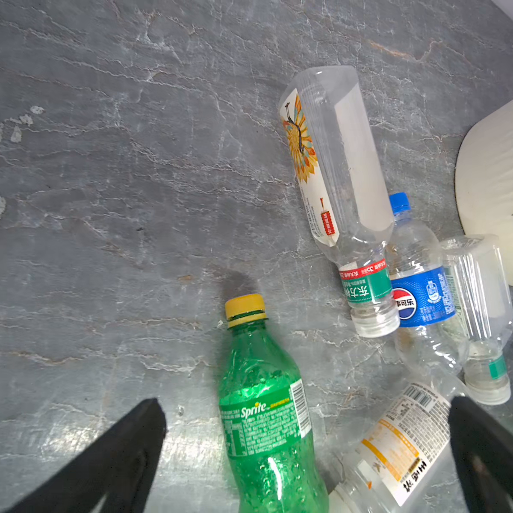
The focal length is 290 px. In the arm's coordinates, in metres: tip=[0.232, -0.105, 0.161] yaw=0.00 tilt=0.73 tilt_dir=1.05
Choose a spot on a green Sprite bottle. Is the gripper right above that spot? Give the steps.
Green Sprite bottle: pixel (266, 413)
Spot straight below the gripper: (218, 348)
Gap right in the picture ≈ 0.021 m
Gap up in the picture ≈ -0.031 m
Picture right, in the arm's axes = (cos(yaw), sin(yaw)) = (cos(0.00), sin(0.00)) = (1.000, 0.000)
Picture up, in the arm's axes = (-sin(yaw), cos(yaw)) = (0.000, 1.000)
Move = gap right × picture right + gap up × picture up = 0.021 × (1.000, 0.000) + (-0.031) × (0.000, 1.000) = (0.021, -0.031) m
Target = tip + move = (0.232, -0.105) + (0.021, -0.031) = (0.253, -0.136) m
Length of the move = √(0.021² + (-0.031)²) = 0.037 m
Lined up (within 0.02 m)? 0.037 ≥ 0.02, so no
